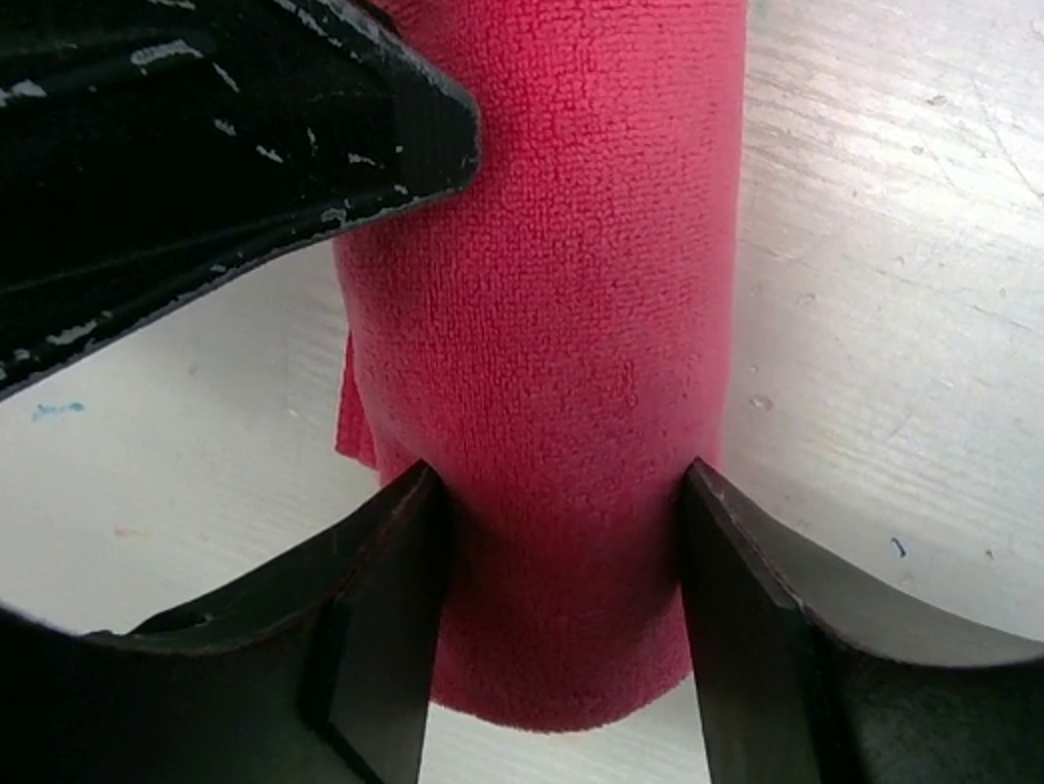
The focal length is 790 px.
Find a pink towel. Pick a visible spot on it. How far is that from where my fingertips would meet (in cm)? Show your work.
Where the fingertips would meet: at (562, 477), depth ≈ 14.9 cm
Pink towel: at (543, 319), depth ≈ 11.9 cm
Forward = object depth − fingertip depth = 11.9 − 14.9 = -3.0 cm
Right of the fingertips ≈ -0.3 cm
Down from the fingertips ≈ -2.7 cm
Total distance = √(forward² + right² + down²) = √((-3.0)² + (-0.3)² + (-2.7)²) = 4.0 cm
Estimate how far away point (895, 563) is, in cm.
18.1
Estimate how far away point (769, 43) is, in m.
0.162
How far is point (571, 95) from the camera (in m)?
0.109
